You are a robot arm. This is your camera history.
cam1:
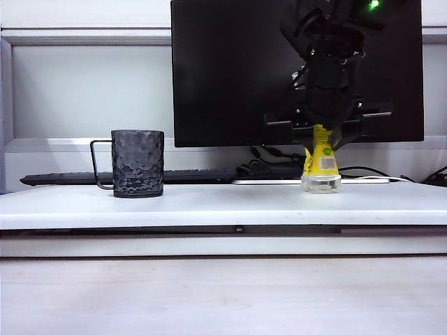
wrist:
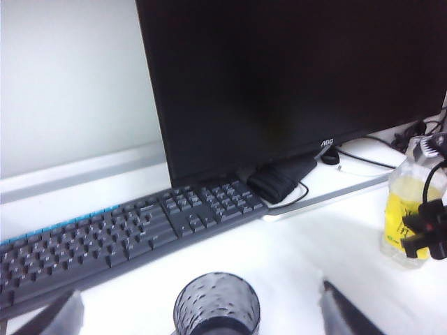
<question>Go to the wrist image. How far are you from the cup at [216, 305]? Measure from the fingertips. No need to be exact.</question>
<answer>Around 27 centimetres to the cup at [216, 305].</answer>
